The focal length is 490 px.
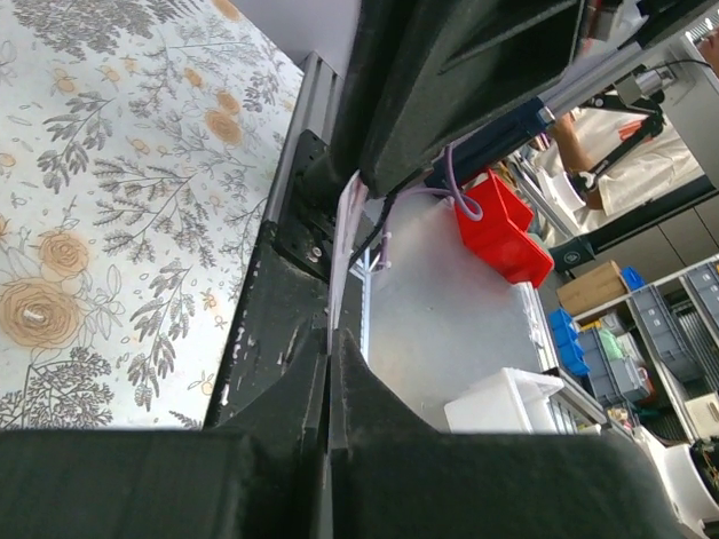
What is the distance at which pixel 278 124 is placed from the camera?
529 mm

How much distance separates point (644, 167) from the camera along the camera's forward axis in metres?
1.548

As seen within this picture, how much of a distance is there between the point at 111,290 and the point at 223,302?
81 millimetres

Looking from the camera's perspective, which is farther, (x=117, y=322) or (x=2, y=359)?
(x=117, y=322)

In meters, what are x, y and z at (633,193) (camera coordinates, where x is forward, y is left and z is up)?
(1.632, -0.890, 0.246)

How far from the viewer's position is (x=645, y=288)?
384.8cm

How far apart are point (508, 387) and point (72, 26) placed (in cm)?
46.8

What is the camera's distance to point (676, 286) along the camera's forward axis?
3752 mm

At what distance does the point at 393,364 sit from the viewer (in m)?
0.469

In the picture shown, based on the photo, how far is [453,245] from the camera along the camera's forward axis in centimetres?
73.8

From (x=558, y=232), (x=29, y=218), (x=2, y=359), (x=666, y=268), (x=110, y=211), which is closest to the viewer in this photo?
(x=2, y=359)

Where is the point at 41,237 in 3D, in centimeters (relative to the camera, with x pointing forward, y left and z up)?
(26.8, 17.9, 1.8)

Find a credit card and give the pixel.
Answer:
(345,252)

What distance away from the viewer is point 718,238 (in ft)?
12.659

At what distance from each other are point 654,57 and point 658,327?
3.279m

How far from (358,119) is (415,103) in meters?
0.023

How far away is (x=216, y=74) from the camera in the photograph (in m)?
0.485

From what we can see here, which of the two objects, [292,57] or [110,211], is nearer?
[110,211]
